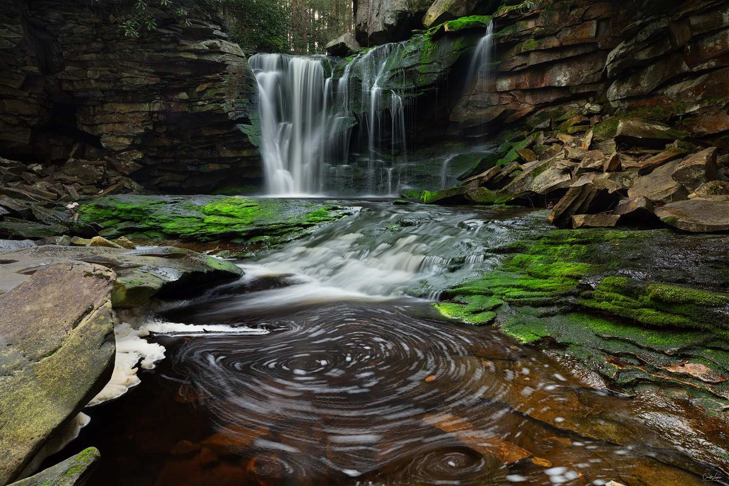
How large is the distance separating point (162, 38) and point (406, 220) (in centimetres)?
1328

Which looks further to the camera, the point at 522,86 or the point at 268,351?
the point at 522,86

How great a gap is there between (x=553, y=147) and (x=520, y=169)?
1.65m

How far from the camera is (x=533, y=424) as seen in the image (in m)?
2.07

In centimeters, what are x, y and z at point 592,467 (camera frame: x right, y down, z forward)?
(115, 113, 174)

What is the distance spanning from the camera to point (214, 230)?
28.0 ft

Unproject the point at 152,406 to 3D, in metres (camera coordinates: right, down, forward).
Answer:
(-1.42, 1.10, 2.32)

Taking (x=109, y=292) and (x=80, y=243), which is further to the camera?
(x=80, y=243)

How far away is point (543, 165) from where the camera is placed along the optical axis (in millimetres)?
9297

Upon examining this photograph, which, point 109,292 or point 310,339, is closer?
point 109,292

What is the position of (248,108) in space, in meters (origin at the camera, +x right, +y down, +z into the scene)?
(-5.01, -5.79, 14.89)

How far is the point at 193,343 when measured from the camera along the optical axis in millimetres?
3311

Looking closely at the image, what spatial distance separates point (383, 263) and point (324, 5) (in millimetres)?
33277

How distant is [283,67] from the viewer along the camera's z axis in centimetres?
1616

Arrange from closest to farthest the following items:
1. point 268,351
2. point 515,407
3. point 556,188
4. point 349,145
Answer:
point 515,407, point 268,351, point 556,188, point 349,145

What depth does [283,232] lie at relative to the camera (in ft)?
27.3

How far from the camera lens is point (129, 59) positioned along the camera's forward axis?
13.9 meters

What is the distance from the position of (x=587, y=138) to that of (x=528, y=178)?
208cm

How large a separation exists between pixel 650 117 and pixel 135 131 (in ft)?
60.8

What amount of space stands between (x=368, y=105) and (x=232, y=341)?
14.2 metres

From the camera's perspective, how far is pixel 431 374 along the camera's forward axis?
2689 mm

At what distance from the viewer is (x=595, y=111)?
1162cm

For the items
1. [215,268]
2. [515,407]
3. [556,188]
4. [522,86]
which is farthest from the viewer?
[522,86]
